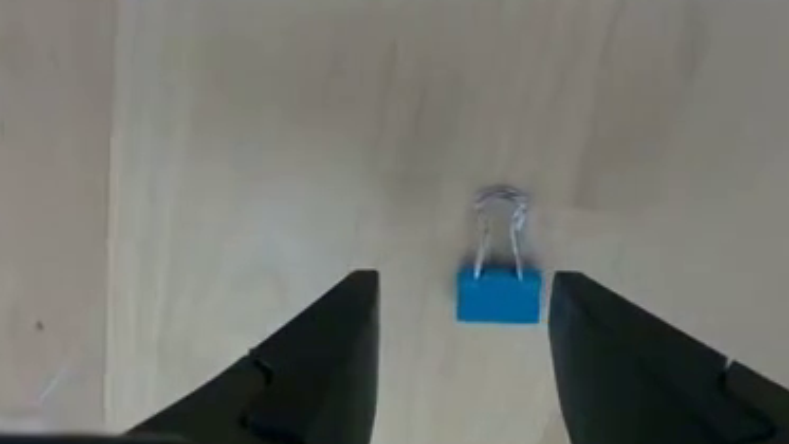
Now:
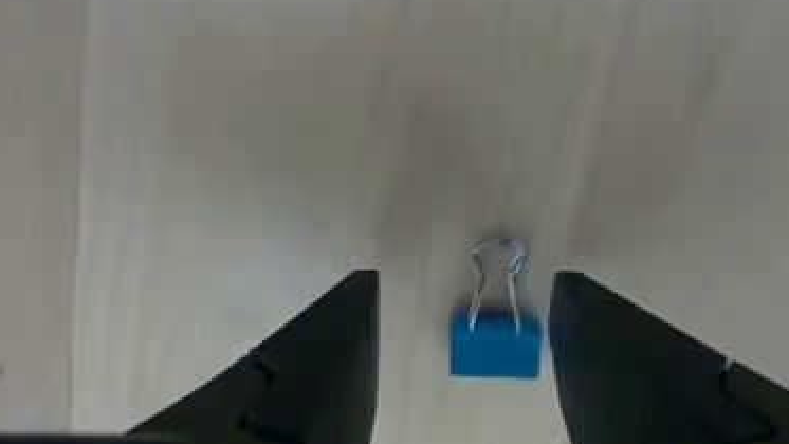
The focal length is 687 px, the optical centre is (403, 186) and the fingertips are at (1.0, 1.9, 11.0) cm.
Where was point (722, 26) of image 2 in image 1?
[708, 0]
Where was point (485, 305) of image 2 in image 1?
[489, 255]
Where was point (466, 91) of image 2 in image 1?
[468, 62]
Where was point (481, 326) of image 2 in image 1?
[486, 275]
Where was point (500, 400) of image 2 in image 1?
[504, 344]
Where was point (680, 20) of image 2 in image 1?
out of view
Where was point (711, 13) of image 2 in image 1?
out of view
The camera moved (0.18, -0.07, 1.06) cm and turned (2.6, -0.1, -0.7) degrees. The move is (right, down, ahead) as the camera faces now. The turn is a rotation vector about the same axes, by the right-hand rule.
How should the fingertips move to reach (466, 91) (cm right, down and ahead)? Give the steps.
In image 1: (468, 62)
Lens distortion: small
Corrected for the turn = (468, 62) rotated by (-2.6, 0.1, 0.7) degrees = (470, 95)
Shift in x = 470 − 466 = 4 px, too small to triangulate
Depth ≈ 11.1 cm
Right of the camera = (x − centre x) × depth / focal length = (466 − 403) × 11.1 / 687 = 1.0 cm
Down from the camera = (y − centre y) × depth / focal length = (91 − 186) × 11.1 / 687 = -1.5 cm
From the fingertips = (right, down, depth) − fingertips = (1.0, -1.5, 11.1) − (1.0, 1.9, 11.0) = (0.0, -3.4, 0.1) cm
Between the fingers? no
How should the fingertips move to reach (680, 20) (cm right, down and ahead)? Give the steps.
In image 1: out of view, so can't triangulate
Depth ≈ 10.4 cm
Right of the camera = (x − centre x) × depth / focal length = (680 − 403) × 10.4 / 687 = 4.2 cm
Down from the camera = (y − centre y) × depth / focal length = (20 − 186) × 10.4 / 687 = -2.5 cm
From the fingertips = (right, down, depth) − fingertips = (4.2, -2.5, 10.4) − (1.0, 1.9, 11.0) = (3.2, -4.4, -0.6) cm
Between the fingers? no
